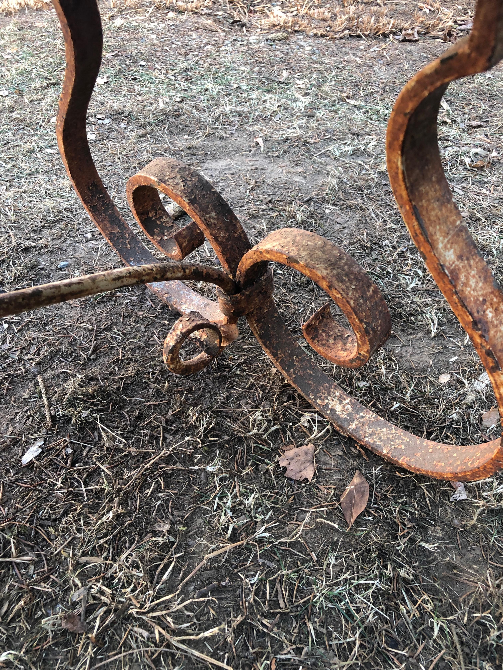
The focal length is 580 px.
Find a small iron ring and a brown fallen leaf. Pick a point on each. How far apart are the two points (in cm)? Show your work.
Small iron ring: pixel (180, 338), depth ≈ 52.3 cm
Brown fallen leaf: pixel (355, 498), depth ≈ 55.6 cm
Difference in the image plane ≈ 22.3 cm
Depth difference = 55.6 - 52.3 = 3.3 cm
Total distance = √(difference in the image plane² + depth difference²) = √(22.3² + 3.3²) = 22.5 cm
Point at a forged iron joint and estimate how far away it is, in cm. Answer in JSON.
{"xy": [246, 297], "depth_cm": 55.9}
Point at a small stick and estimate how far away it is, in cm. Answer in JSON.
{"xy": [45, 402], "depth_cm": 61.9}
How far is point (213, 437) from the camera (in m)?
0.597
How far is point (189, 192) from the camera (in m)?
0.532
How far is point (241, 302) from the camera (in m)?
0.559
